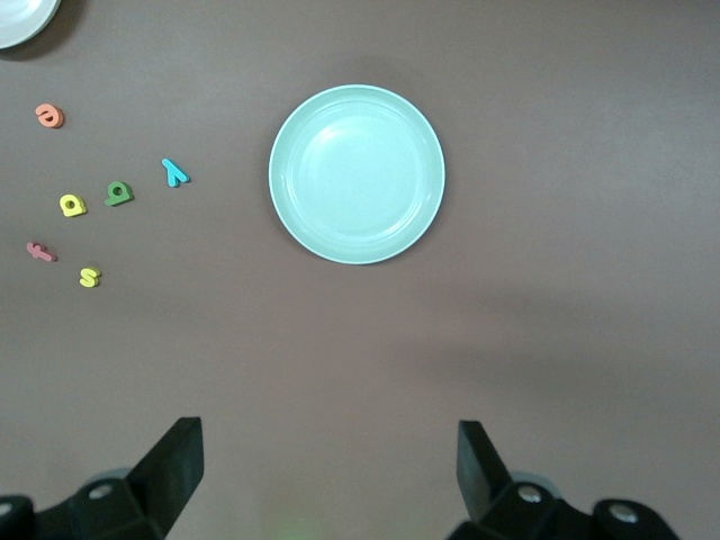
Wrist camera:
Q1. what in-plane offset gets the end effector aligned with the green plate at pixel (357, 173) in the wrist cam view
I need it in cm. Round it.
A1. 1 cm right / 13 cm up.

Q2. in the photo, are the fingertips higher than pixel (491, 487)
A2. Yes.

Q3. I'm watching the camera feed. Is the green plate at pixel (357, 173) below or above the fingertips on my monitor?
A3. Above.

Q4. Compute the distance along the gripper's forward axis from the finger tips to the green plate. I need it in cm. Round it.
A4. 36 cm.

